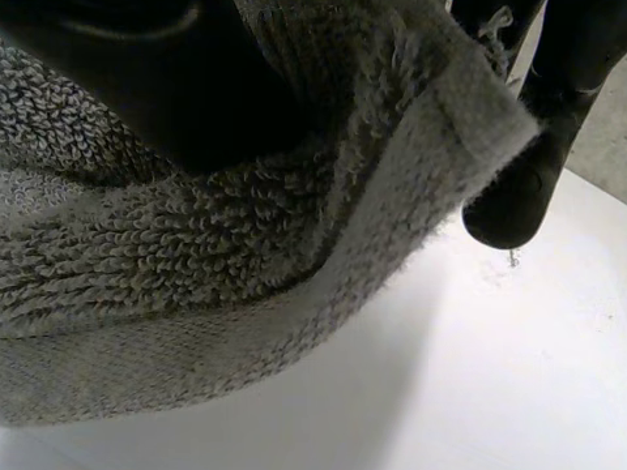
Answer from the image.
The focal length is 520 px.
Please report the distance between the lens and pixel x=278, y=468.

I'd estimate 5.8 inches.

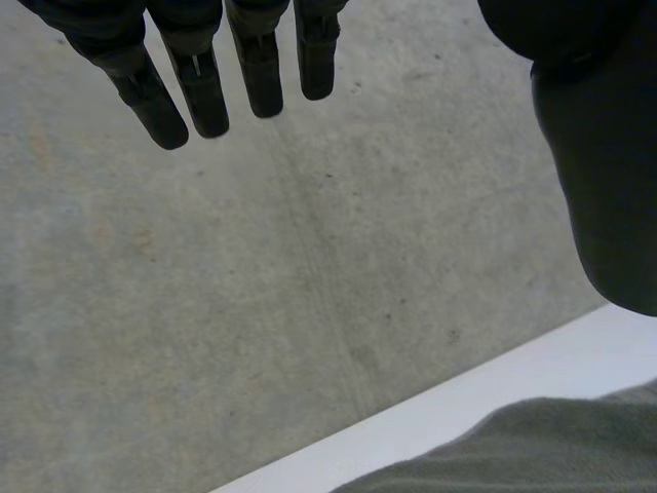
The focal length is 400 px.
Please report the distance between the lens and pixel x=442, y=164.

I'd estimate 30.5 inches.

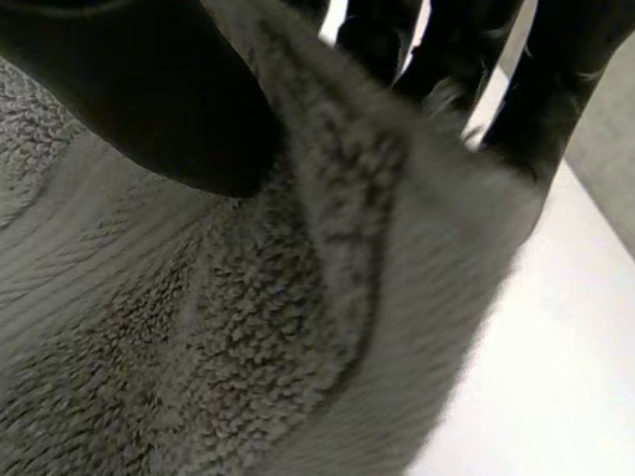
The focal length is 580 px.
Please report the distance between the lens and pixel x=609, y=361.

I'd estimate 17.4 inches.

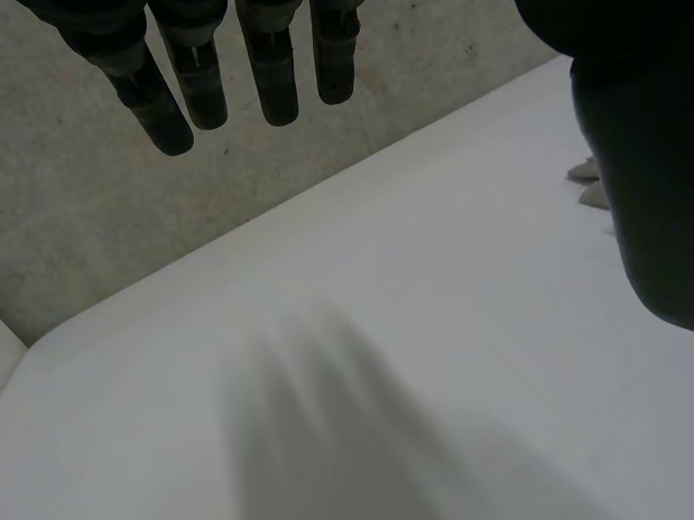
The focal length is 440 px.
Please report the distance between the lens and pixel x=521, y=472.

I'd estimate 6.4 inches.

